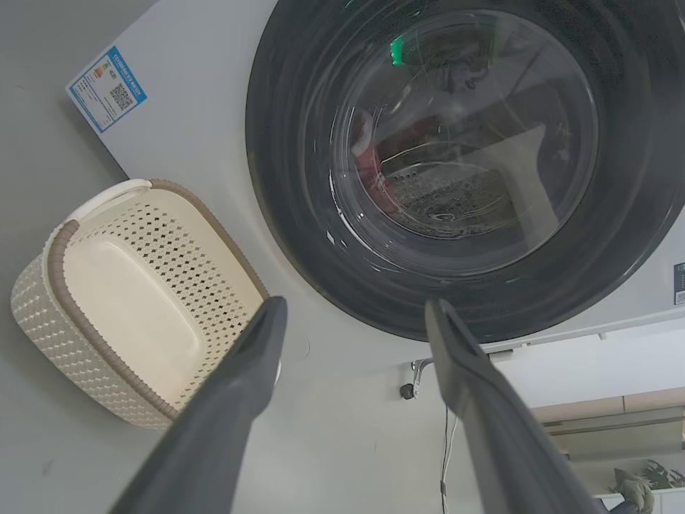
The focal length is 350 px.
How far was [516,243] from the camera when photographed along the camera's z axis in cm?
41.8

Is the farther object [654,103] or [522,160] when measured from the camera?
[522,160]

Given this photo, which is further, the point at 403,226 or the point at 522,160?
the point at 403,226

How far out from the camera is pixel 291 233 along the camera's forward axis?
0.42 metres

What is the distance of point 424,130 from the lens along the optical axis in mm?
414

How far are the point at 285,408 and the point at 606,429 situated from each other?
3.40 meters

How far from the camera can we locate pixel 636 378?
2.56 meters

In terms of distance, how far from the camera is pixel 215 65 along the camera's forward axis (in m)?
0.37

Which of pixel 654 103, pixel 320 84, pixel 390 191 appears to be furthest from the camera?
pixel 390 191

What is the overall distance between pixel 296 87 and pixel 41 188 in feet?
1.17

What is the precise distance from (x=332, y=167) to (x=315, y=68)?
0.374 ft

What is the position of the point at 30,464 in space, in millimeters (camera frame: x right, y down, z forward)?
(-311, 205, 335)

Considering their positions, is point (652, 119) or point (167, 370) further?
point (167, 370)

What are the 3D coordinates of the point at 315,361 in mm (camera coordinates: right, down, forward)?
(-42, 169, 554)

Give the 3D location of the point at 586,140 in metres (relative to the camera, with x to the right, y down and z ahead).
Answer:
(0.247, -0.118, 0.340)

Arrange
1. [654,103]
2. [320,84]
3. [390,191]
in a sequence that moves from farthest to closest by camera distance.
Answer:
[390,191], [320,84], [654,103]

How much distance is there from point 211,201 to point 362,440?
32.15 inches

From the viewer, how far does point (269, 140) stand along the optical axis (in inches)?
14.90

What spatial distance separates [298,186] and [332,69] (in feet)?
0.42

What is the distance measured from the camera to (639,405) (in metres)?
2.65

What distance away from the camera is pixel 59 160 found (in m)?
0.46

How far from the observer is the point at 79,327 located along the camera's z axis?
31.1 cm

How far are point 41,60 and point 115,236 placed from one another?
12.33 inches
